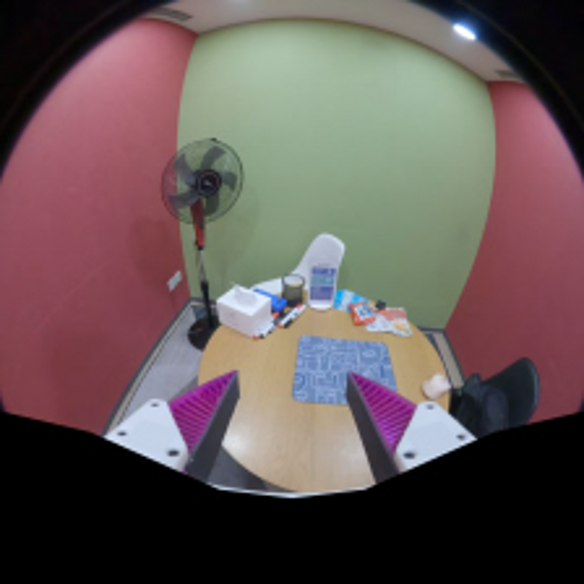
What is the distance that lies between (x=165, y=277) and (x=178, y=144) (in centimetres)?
101.2

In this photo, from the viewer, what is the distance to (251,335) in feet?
2.355

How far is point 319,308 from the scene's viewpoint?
2.860 ft

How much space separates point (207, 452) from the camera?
0.264ft

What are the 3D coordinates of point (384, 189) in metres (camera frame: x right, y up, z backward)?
(0.606, 0.673, -1.308)

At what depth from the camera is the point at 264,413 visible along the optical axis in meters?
0.499

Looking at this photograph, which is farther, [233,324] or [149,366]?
[149,366]

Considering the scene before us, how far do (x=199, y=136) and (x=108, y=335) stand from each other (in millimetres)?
1392

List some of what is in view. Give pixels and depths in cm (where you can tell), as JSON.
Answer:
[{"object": "black chair", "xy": [501, 392]}, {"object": "blue patterned mat", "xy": [337, 363], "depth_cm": 64.8}, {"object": "white box", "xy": [243, 306], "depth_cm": 70.7}, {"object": "standing fan", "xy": [202, 189], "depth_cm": 94.3}, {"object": "wooden table", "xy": [275, 418], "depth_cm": 48.9}]

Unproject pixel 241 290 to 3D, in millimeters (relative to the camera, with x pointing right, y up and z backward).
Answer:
(-162, 2, -713)

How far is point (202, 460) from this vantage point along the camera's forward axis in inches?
2.84

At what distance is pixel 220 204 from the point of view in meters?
1.124

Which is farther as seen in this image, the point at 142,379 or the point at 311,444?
the point at 142,379

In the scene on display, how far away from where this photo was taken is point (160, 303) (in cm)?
149.2

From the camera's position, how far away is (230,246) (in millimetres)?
1657

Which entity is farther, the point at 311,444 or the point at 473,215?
the point at 473,215

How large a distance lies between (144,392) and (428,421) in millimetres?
1609

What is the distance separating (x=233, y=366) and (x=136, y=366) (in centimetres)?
111.8
